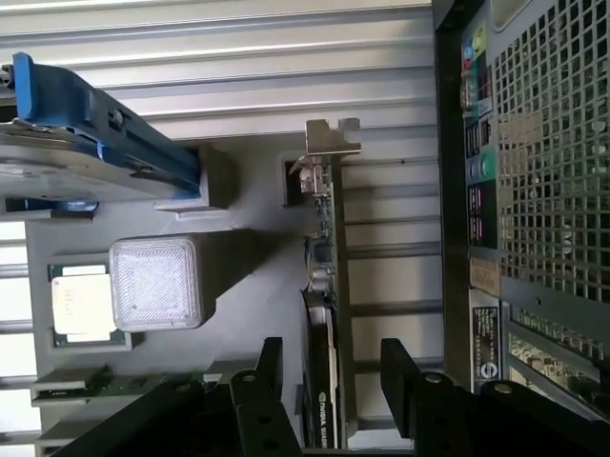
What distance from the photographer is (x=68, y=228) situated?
252 millimetres

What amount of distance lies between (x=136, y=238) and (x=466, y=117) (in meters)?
0.197

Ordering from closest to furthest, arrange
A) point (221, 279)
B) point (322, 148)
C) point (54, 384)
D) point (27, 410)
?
point (322, 148), point (221, 279), point (54, 384), point (27, 410)

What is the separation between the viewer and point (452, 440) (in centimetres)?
7.4

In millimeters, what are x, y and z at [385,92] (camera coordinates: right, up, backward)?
(54, 94, -251)

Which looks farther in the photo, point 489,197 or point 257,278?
point 257,278

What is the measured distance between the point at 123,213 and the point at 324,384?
0.173m

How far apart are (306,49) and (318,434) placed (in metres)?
0.233

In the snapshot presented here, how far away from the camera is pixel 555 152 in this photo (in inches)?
5.72

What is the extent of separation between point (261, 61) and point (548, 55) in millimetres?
171

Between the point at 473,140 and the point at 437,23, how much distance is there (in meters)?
0.076

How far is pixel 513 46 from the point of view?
0.171 meters

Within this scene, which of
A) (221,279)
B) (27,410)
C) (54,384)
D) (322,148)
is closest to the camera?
(322,148)

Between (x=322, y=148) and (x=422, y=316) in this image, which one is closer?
(x=322, y=148)

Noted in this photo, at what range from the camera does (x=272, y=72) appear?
25.3cm

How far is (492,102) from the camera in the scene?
7.65 inches

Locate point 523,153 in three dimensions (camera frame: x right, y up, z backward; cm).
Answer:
(10.0, 3.6, -17.0)

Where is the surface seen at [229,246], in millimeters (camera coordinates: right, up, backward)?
(-36, -6, -180)

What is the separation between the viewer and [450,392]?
0.096 meters

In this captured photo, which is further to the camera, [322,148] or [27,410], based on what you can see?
[27,410]

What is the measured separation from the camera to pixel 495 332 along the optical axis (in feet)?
0.765

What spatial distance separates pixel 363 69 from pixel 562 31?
131mm

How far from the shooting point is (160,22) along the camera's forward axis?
256 mm
